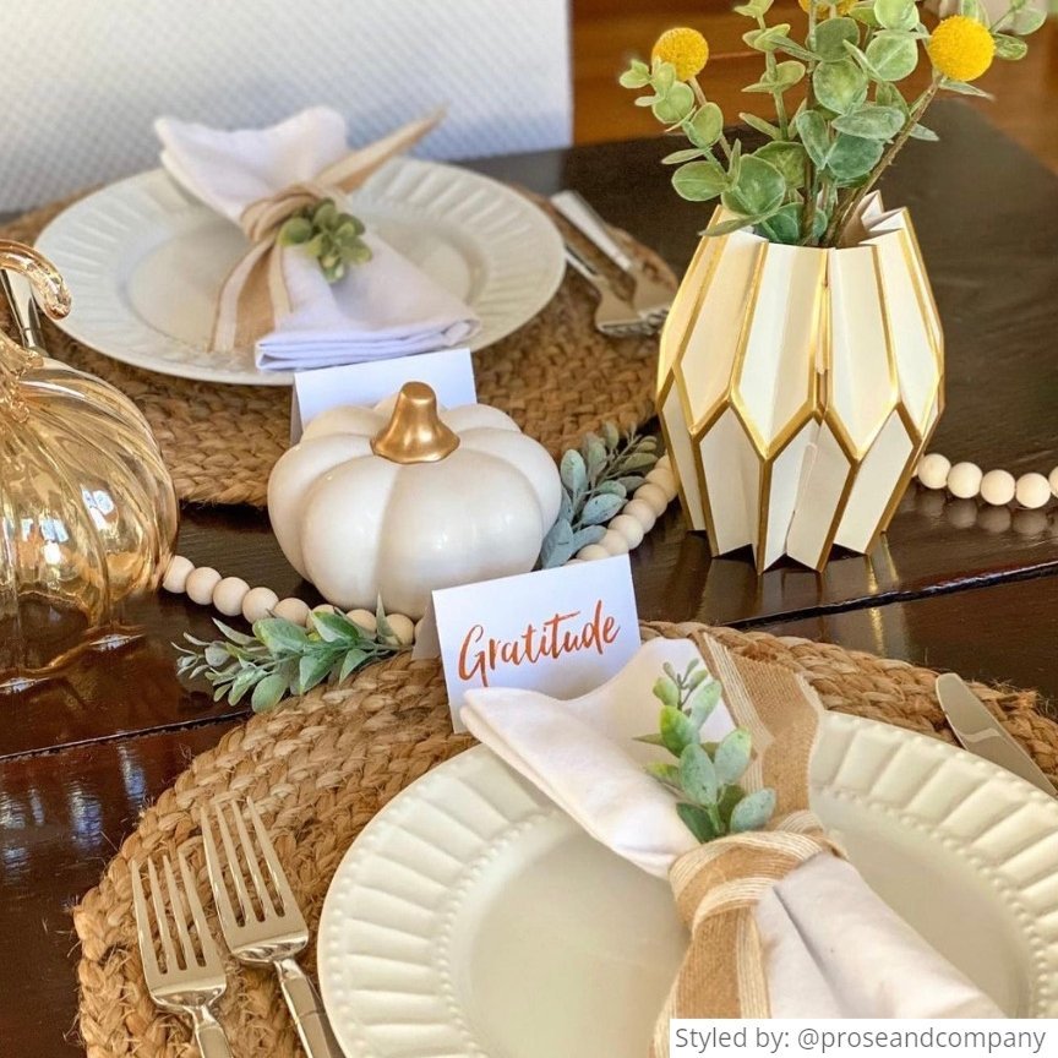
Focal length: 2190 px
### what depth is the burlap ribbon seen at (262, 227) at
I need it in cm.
113.8

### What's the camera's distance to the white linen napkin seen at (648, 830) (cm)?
74.5

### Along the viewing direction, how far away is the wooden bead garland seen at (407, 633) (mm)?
902

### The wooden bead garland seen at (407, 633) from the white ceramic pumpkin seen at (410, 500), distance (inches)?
2.2

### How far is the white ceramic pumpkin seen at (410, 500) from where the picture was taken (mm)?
890

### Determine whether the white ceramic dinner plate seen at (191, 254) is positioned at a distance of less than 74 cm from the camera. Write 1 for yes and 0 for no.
0

